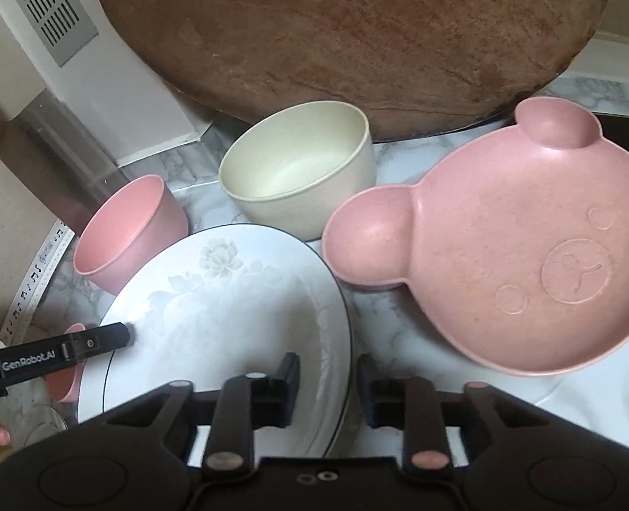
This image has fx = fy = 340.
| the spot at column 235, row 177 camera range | 0.26 metres |
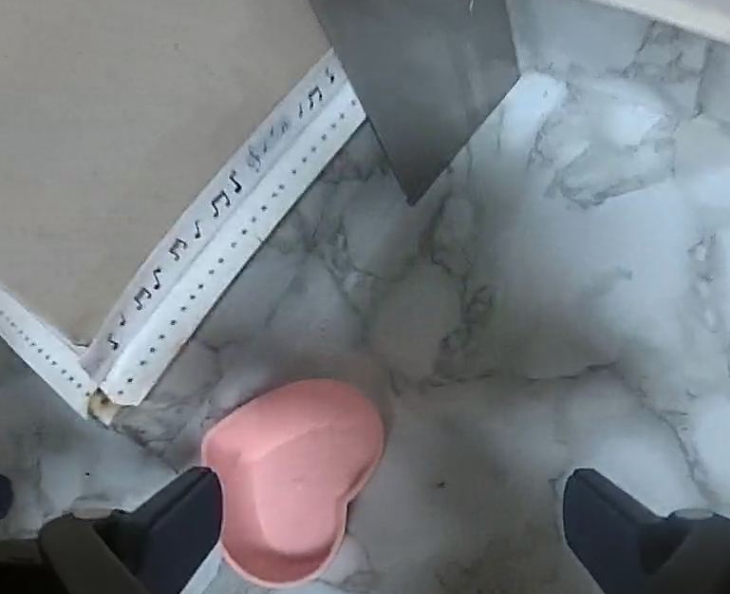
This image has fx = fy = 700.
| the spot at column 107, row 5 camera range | 0.18 metres |
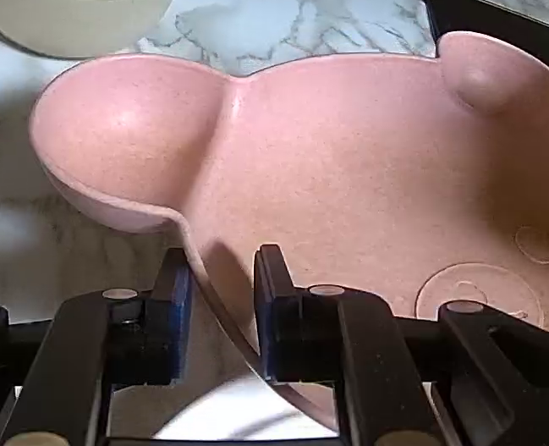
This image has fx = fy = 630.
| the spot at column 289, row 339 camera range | 0.11 metres |
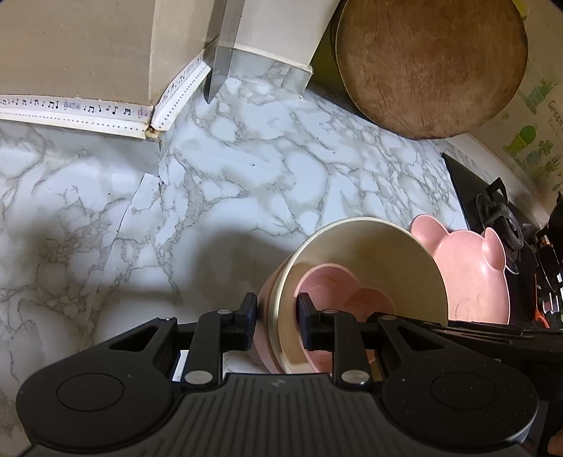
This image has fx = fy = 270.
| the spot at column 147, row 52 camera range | 0.15 metres |
